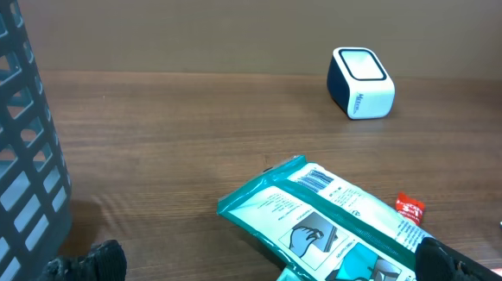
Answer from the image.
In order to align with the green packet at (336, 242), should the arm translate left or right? Right
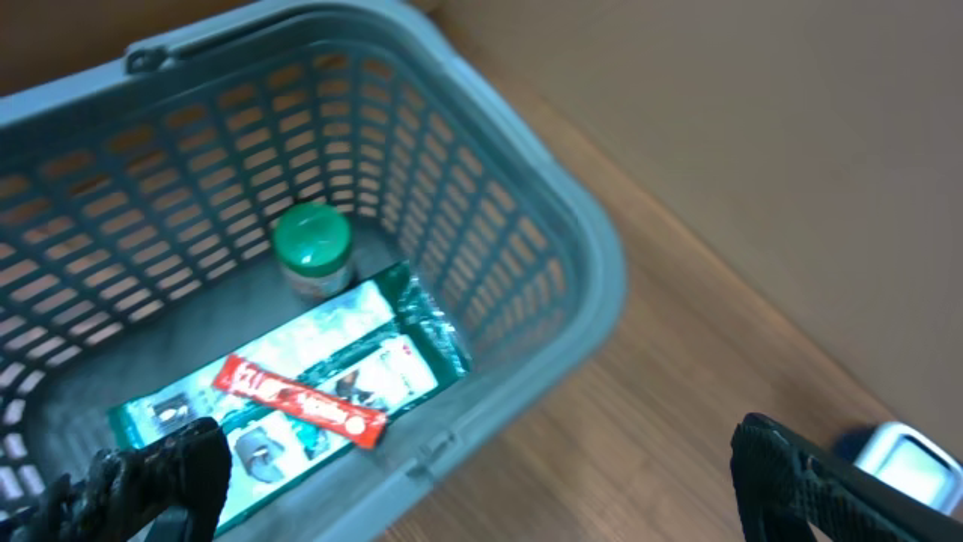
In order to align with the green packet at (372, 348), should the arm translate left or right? Left
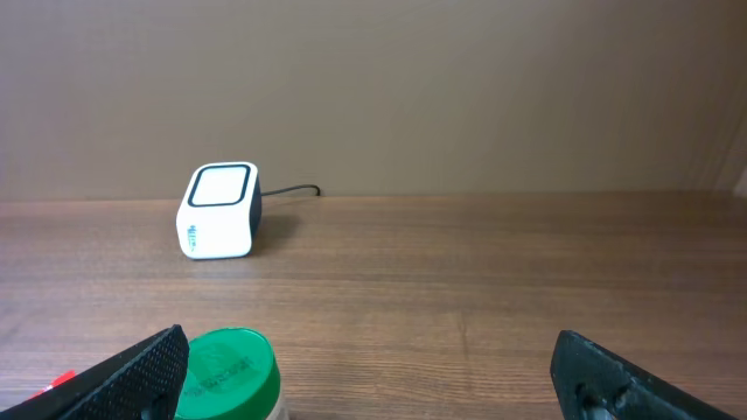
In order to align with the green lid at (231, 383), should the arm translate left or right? Left
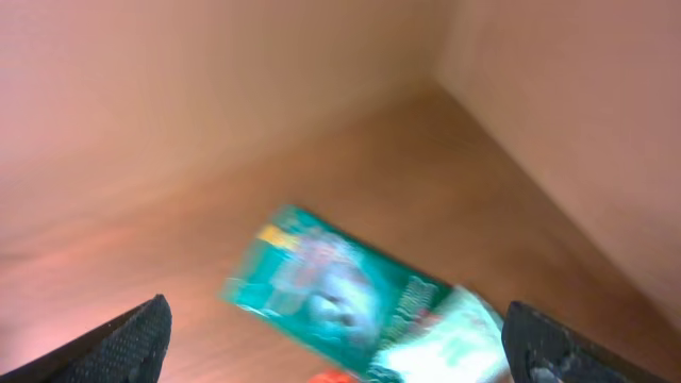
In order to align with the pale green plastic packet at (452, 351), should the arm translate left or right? Right
